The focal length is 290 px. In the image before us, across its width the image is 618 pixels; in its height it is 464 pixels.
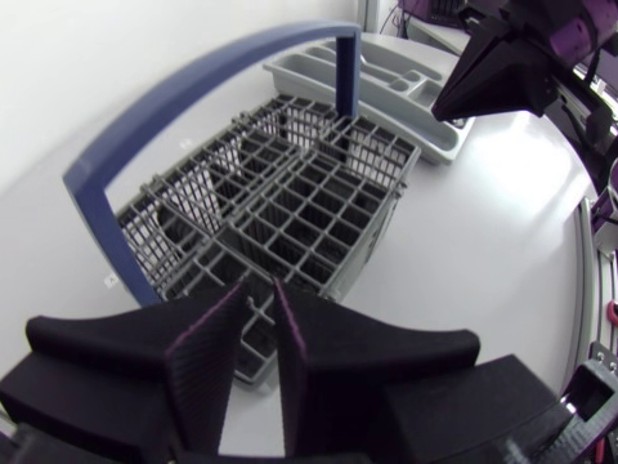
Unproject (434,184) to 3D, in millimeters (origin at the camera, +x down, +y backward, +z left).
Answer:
(-61, -372, -174)

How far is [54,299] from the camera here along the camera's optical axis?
0.785 feet

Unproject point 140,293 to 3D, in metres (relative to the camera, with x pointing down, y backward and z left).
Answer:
(0.031, -0.123, 0.081)

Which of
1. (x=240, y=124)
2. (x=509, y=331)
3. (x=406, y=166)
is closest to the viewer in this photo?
(x=406, y=166)

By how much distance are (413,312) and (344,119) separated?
0.633 feet

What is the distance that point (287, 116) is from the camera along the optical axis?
242 mm

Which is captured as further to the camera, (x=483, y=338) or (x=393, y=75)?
(x=393, y=75)

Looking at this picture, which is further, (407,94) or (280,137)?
(407,94)

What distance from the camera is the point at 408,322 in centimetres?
26.3

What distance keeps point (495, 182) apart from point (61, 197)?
26.63 inches

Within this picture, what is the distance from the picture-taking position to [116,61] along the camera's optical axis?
16.82 inches

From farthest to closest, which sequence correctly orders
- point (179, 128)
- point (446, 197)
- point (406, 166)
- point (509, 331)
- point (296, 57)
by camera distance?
point (296, 57), point (179, 128), point (446, 197), point (509, 331), point (406, 166)

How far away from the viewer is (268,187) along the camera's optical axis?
0.192 meters

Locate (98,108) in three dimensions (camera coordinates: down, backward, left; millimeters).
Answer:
(-254, -453, 435)

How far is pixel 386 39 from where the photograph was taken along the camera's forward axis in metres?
0.756

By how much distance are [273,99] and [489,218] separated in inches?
12.35

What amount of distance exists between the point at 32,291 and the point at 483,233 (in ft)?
1.898

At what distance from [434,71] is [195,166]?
0.550 metres

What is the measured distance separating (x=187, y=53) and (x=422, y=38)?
3.555ft

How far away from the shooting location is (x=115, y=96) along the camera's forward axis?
47.1 centimetres

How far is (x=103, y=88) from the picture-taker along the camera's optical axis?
1.434 ft

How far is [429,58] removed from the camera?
67.9 centimetres

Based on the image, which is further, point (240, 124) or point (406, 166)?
point (240, 124)
